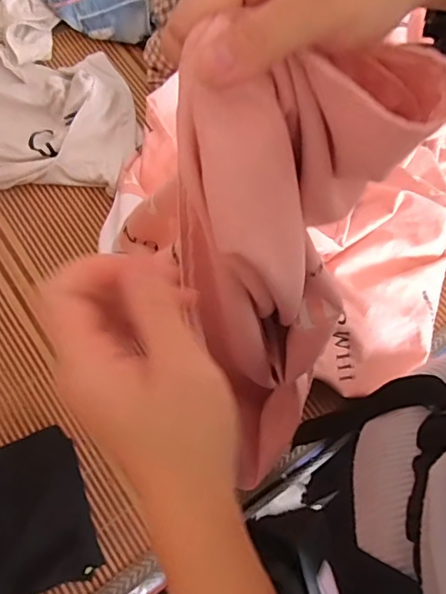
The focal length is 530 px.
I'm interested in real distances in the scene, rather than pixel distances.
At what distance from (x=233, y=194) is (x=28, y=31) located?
91.5 cm

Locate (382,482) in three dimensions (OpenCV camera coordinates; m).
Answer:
(0.116, 0.135, 0.391)

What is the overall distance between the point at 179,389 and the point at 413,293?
0.651m

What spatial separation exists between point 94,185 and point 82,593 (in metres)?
0.600

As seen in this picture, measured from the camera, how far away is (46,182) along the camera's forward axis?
86.7 centimetres

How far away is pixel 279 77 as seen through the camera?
0.727 feet

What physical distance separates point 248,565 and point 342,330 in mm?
565

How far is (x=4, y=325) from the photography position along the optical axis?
78.7cm

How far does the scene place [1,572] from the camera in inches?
23.55

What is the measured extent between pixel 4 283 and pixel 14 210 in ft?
0.423

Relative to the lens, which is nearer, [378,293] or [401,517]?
[401,517]

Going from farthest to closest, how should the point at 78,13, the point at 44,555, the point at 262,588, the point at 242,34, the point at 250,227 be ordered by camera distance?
the point at 78,13, the point at 44,555, the point at 250,227, the point at 262,588, the point at 242,34

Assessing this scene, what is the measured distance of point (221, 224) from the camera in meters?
0.259

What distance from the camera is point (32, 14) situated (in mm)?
976

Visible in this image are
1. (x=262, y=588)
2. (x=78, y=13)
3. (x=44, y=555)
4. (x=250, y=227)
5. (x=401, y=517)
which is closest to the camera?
(x=262, y=588)

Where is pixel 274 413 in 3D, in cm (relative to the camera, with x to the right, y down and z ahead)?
(6.1, 14.1, 64.0)

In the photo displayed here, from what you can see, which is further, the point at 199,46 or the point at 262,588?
the point at 262,588

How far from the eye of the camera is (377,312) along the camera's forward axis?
0.753 meters

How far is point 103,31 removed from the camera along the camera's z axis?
0.989 m

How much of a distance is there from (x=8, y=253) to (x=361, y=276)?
55.1cm

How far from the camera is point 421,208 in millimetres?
829

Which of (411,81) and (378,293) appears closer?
(411,81)

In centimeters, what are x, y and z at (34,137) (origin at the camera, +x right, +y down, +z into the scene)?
(-32.7, -27.8, 89.8)
